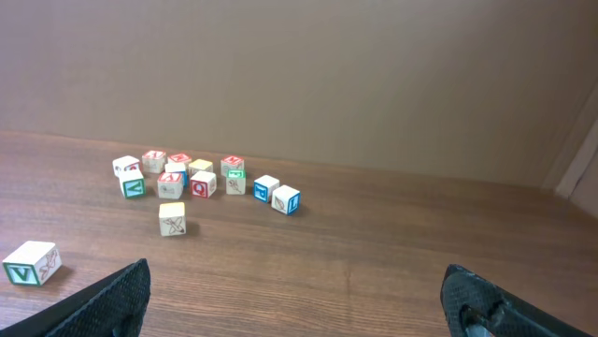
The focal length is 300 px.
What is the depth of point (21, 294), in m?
0.287
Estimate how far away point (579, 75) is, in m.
0.550
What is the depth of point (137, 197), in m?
0.455
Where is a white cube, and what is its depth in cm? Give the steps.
Position in the image: (34, 262)
Opposite edges: (20, 247), (46, 280)
Size in the image = √((46 − 20)² + (280 − 247)²) = 42 px
Physical size ≈ 4.1 cm
Distance from the camera = focal length × physical size ÷ size in the image = 300 × 4.1 ÷ 42 = 29.3 cm
